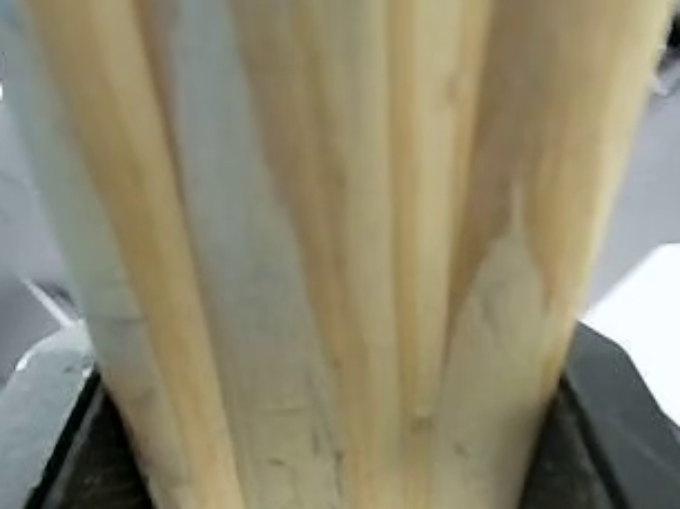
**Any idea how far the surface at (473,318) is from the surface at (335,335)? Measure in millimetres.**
13 mm

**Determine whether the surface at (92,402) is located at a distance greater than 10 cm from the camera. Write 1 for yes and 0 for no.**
0

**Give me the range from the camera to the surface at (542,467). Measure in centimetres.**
7.1 cm

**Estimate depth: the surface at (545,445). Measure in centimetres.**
7.0 cm

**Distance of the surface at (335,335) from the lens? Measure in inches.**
2.4 in

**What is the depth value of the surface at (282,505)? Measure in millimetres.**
75 mm

